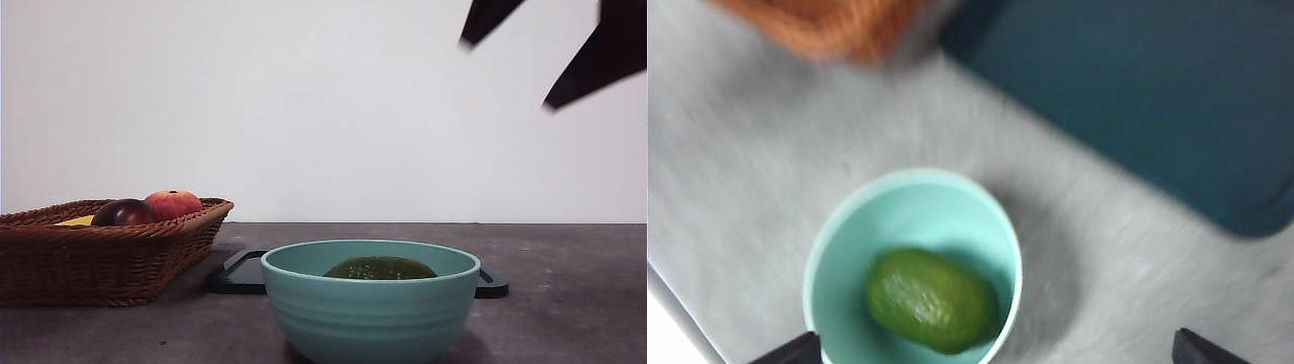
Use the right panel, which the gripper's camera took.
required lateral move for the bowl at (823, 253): left
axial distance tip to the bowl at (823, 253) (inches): 5
